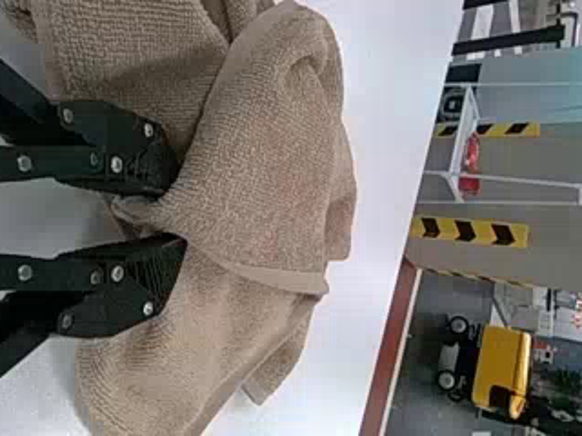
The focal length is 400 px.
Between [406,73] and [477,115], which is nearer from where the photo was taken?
[406,73]

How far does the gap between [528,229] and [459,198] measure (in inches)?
14.24

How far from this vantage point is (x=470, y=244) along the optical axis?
2.187 m

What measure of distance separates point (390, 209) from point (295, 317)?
0.257m

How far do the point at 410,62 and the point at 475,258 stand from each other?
6.888 feet

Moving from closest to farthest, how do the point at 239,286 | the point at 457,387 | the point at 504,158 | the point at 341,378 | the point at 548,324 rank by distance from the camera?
1. the point at 239,286
2. the point at 341,378
3. the point at 504,158
4. the point at 457,387
5. the point at 548,324

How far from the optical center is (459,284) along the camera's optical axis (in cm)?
414.3

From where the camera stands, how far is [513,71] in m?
2.446

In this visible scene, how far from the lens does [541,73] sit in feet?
7.654

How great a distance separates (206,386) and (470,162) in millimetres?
1983

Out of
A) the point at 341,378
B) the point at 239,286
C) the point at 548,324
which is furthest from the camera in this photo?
the point at 548,324

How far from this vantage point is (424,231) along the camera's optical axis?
217.8 cm

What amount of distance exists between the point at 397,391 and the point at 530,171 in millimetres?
1841

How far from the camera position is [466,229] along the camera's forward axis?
2.031 metres

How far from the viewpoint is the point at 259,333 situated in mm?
274

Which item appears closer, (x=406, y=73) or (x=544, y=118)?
(x=406, y=73)

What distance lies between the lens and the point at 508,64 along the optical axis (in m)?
2.498

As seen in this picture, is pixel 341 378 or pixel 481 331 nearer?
pixel 341 378

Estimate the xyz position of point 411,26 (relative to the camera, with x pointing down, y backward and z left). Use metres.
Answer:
(-0.261, -0.523, -0.165)

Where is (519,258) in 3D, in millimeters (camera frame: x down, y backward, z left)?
(227, -2089, -1264)

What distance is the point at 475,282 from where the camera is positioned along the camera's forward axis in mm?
4844

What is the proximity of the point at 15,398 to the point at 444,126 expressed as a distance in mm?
2506

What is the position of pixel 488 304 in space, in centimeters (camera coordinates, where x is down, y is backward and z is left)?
(129.3, -568.1, -295.0)
